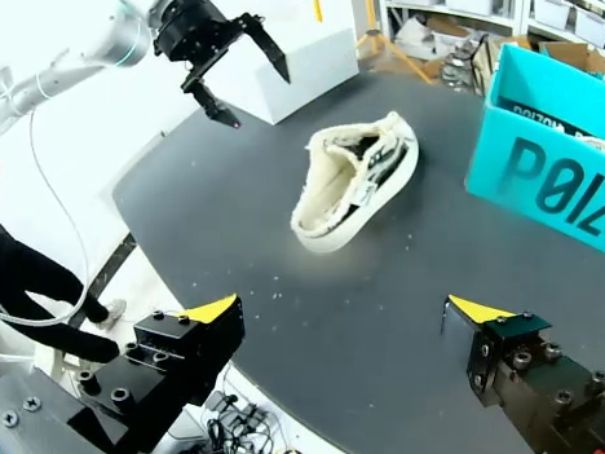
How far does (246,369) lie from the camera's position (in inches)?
12.05

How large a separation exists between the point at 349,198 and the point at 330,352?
0.19 m

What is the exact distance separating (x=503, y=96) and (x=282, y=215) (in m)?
0.51

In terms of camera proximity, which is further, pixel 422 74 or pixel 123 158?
pixel 422 74

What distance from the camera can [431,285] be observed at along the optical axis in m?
0.30

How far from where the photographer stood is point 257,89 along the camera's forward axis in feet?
1.70

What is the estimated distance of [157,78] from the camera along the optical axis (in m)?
1.24

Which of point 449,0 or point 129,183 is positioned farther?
point 449,0

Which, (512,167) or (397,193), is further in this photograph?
(397,193)

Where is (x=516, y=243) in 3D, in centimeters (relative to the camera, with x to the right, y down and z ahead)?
(28.5, 2.9, 28.6)

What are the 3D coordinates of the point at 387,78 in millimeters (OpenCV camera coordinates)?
(204, -376, 593)

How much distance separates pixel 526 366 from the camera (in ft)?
0.16

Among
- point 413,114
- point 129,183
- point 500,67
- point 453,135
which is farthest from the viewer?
point 129,183

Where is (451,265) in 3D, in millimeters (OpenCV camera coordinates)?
(185, 52, 304)

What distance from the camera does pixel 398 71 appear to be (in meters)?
1.92

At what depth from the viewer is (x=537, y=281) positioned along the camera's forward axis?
0.25 meters

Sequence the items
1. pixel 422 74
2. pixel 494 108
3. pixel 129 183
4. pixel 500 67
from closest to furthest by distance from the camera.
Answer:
pixel 494 108, pixel 500 67, pixel 129 183, pixel 422 74

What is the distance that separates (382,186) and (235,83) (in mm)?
443

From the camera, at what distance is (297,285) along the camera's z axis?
1.155ft

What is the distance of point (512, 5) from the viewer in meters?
1.04

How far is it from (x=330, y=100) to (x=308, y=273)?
16.81 inches

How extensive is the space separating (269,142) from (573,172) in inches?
20.94

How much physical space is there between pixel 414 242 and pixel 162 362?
331 millimetres
